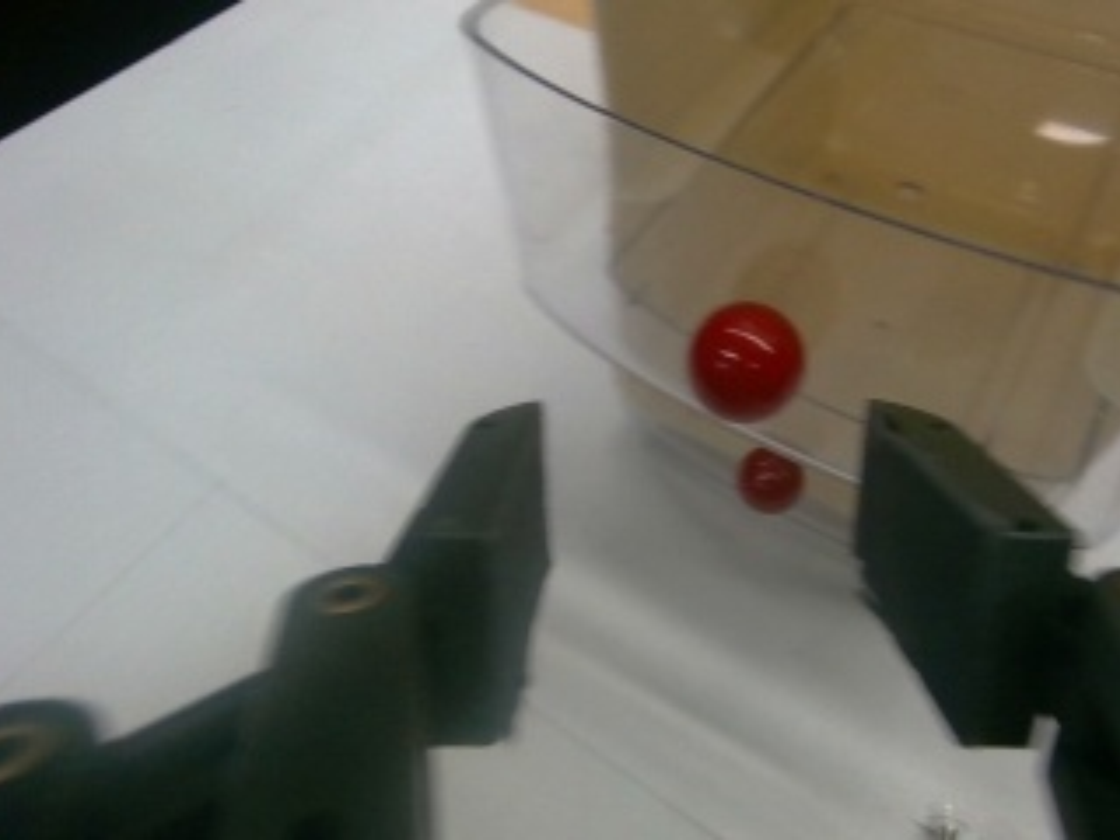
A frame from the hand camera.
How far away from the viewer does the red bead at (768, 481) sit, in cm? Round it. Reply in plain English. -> The distance from the camera to the red bead at (768, 481) is 19 centimeters.
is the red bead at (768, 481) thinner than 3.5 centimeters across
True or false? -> True
